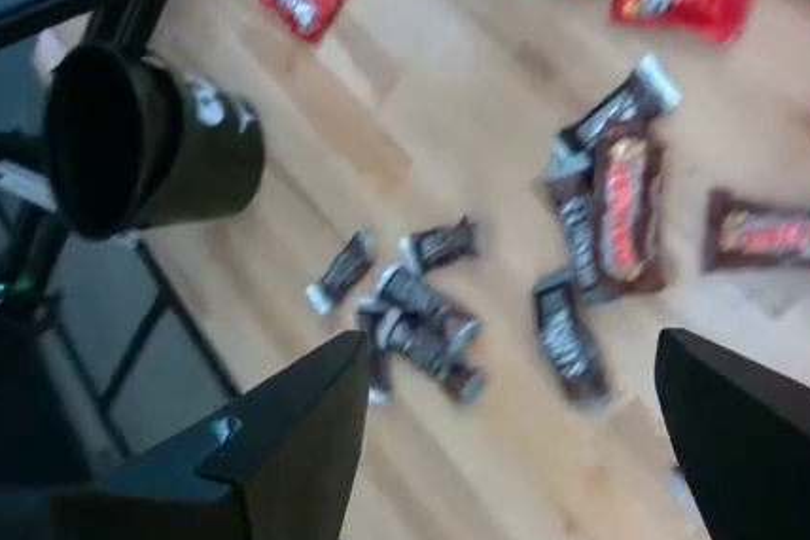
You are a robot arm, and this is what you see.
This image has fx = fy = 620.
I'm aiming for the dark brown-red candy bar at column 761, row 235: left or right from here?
right
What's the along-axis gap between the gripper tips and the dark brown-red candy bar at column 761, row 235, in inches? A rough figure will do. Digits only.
7
